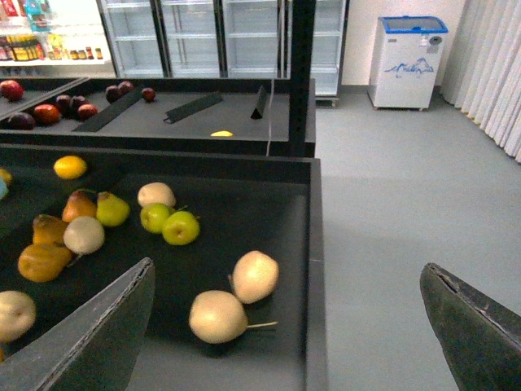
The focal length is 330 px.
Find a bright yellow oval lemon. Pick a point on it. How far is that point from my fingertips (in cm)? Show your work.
Where the fingertips would meet: at (286, 272), depth ≈ 10.0 cm
Bright yellow oval lemon: at (71, 166), depth ≈ 93.6 cm
Ahead = object depth - fingertip depth = 93.6 - 10.0 = 83.6 cm
Right of the fingertips ≈ -55.9 cm
Down from the fingertips ≈ -11.8 cm
Total distance = √(ahead² + right² + down²) = √(83.6² + (-55.9)² + (-11.8)²) = 101.3 cm
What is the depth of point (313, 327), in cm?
45.6
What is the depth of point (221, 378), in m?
0.455
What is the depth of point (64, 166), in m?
0.933
